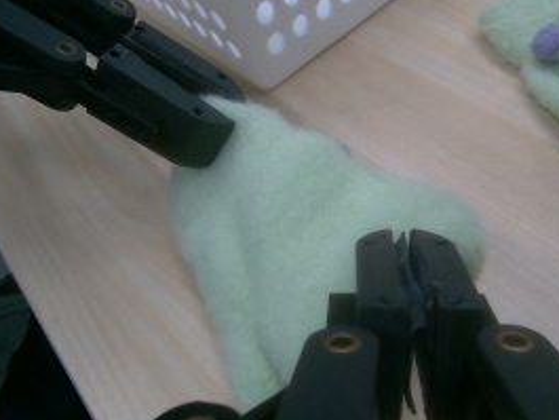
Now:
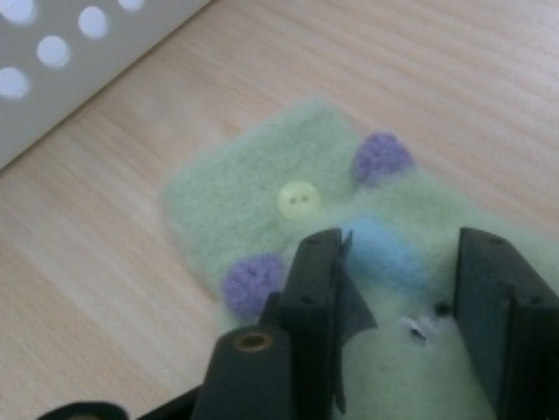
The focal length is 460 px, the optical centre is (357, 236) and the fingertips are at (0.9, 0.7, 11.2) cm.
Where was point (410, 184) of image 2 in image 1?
out of view
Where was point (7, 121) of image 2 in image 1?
out of view
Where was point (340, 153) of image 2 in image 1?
out of view
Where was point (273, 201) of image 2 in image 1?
[558, 8]
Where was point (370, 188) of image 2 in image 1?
out of view
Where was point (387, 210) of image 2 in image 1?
out of view
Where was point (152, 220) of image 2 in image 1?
[463, 39]
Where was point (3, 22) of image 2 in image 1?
out of view
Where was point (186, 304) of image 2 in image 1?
[494, 76]
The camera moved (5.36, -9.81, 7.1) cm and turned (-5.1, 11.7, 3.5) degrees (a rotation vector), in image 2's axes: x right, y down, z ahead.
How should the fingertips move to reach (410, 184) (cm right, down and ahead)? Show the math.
Match in image 1: out of view, so can't triangulate
Estimated depth ≈ 10.9 cm
Right of the camera = (x - centre x) · depth / focal length = (410 - 357) · 10.9 / 460 = 1.3 cm
Down from the camera = (y - centre y) · depth / focal length = (184 - 236) · 10.9 / 460 = -1.2 cm
Offset = (right, down, depth) - fingertips = (1.3, -1.2, 10.9) - (0.9, 0.7, 11.2) = (0.4, -1.9, -0.3) cm
Is that point where the fingertips would close? no
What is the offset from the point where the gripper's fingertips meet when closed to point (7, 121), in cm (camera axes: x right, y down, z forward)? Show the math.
Match in image 1: out of view, so can't triangulate
Estimated depth ≈ 13.5 cm
Right of the camera = (x - centre x) · depth / focal length = (7 - 357) · 13.5 / 460 = -10.3 cm
Down from the camera = (y - centre y) · depth / focal length = (121 - 236) · 13.5 / 460 = -3.4 cm
Offset = (right, down, depth) - fingertips = (-10.3, -3.4, 13.5) - (0.9, 0.7, 11.2) = (-11.2, -4.1, 2.3) cm
Is that point where the fingertips would close? no
